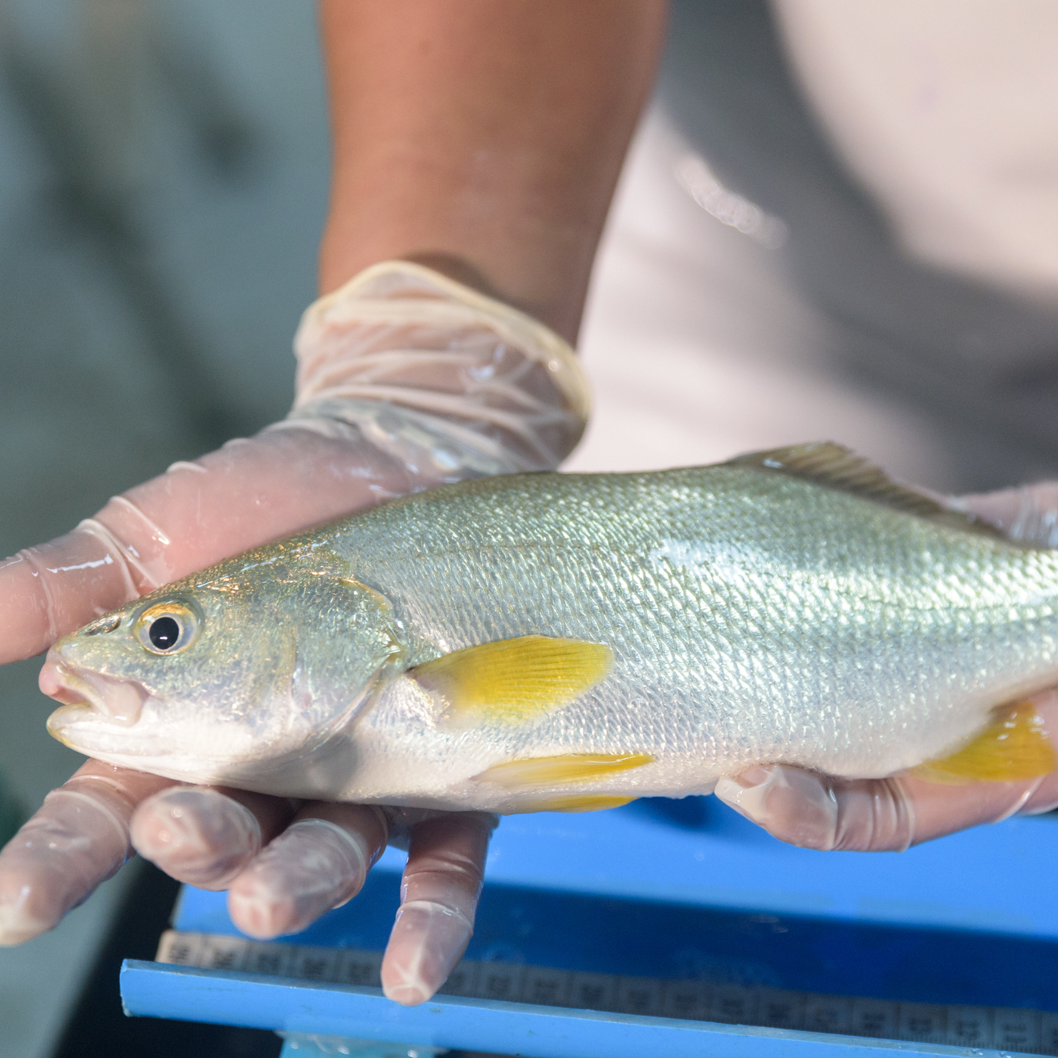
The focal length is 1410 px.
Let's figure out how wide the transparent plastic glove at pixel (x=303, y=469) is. Something like 101 mm.
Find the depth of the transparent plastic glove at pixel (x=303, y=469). Estimated at 306 mm.
